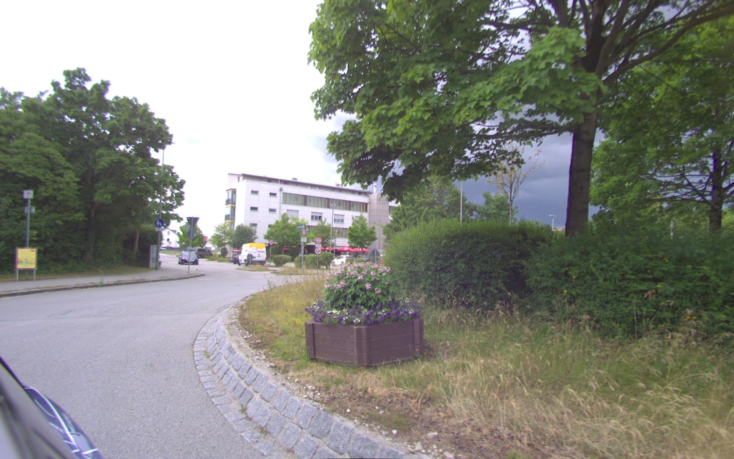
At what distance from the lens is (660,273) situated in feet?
14.4

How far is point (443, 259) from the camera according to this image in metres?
6.18

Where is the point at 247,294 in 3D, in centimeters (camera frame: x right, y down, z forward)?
(-353, 200, 1180)

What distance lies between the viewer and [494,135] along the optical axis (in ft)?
19.6

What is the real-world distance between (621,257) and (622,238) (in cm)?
64

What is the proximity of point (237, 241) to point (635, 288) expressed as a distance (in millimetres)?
56019

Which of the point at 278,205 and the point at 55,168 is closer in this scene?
the point at 55,168

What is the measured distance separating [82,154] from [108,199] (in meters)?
5.28

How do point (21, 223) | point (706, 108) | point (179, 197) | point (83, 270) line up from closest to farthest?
point (706, 108) < point (21, 223) < point (83, 270) < point (179, 197)

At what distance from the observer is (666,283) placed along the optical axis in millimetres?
4260

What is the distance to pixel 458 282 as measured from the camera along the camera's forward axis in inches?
235

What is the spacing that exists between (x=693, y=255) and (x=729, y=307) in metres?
0.64

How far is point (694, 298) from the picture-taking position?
13.7 ft

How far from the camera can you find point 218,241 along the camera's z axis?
63.5 meters

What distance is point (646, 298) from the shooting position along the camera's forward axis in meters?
4.39

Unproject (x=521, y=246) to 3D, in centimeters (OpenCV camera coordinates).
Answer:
(312, 35, 744)

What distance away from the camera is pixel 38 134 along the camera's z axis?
17.2m

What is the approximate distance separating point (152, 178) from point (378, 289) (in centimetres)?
1515

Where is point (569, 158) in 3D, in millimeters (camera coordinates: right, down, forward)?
(3449, -1120, 6314)

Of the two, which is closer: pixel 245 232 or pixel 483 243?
pixel 483 243

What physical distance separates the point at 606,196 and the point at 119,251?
26705mm

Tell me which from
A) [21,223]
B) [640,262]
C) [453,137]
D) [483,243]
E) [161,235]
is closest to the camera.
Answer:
[453,137]

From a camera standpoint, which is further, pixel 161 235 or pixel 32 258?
pixel 161 235
